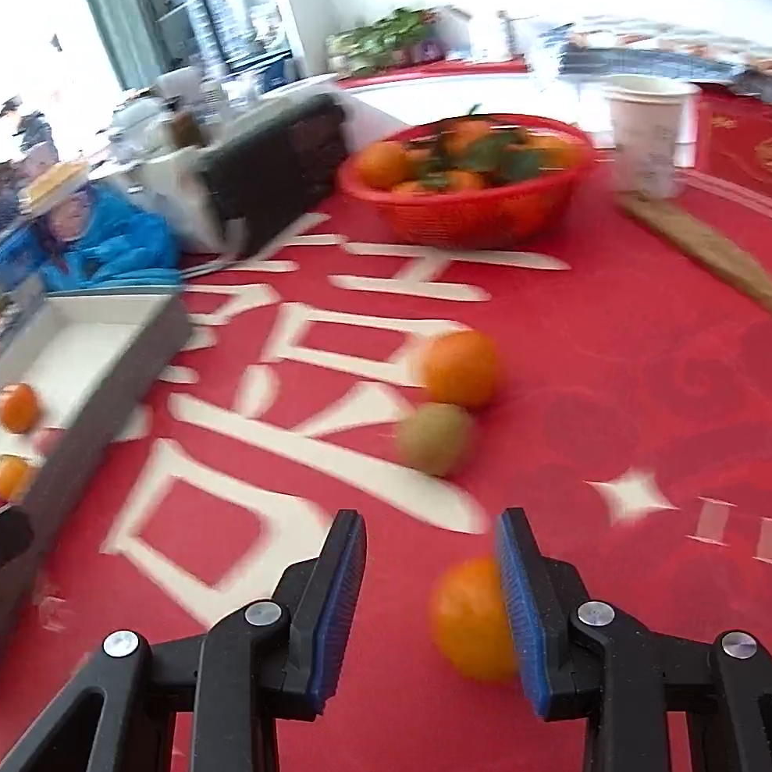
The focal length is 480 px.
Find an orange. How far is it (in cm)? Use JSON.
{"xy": [471, 619], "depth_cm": 10.5}
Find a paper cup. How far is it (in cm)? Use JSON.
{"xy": [649, 135], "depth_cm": 26.1}
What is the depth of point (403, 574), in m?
0.16
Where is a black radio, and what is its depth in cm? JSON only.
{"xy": [270, 178], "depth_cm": 32.8}
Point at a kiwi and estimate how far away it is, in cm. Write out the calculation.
Position in the image: (435, 439)
Endpoints: (400, 422), (469, 452)
Apparent size = √((469 - 400)² + (452 - 422)²) = 75 px
Real size ≈ 2.8 cm
Distance from the camera = focal length × real size / apparent size = 480 × 2.8 / 75 = 17.9 cm
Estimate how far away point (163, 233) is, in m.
0.33
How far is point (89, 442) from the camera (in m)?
0.21
